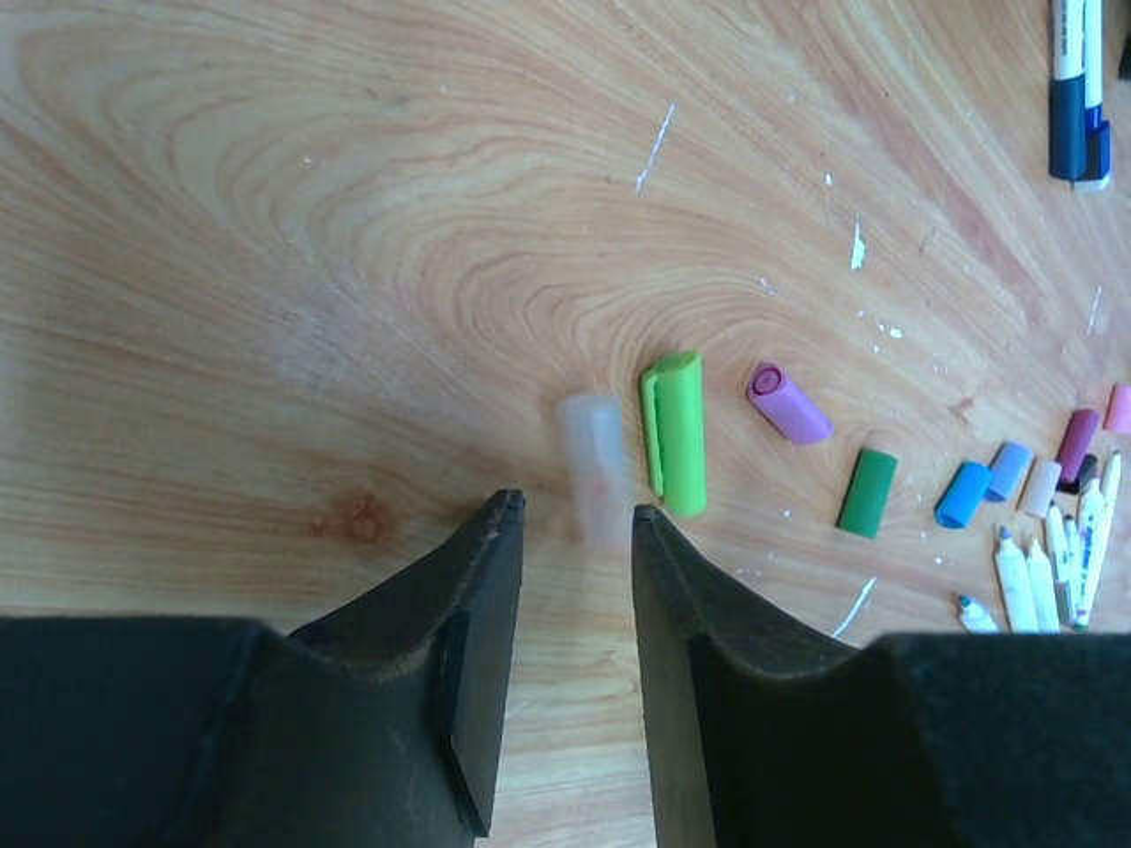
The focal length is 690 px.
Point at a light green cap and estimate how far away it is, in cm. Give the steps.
Pixel: (672, 430)
Edge pixels: (645, 436), (703, 434)
Size in pixels = √((703 − 645)² + (436 − 434)²) = 58 px
True size ≈ 1.5 cm
Depth = focal length × true size / size in pixels = 690 × 1.5 / 58 = 17.8 cm
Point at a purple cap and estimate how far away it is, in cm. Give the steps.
Pixel: (789, 403)
Edge pixels: (771, 424), (803, 392)
Size in pixels = √((803 − 771)² + (424 − 392)²) = 45 px
True size ≈ 1.3 cm
Depth = focal length × true size / size in pixels = 690 × 1.3 / 45 = 19.9 cm
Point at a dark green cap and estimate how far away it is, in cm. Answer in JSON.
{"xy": [868, 493], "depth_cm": 24.0}
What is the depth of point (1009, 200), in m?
0.281
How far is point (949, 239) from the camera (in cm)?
25.5
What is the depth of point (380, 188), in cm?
12.1
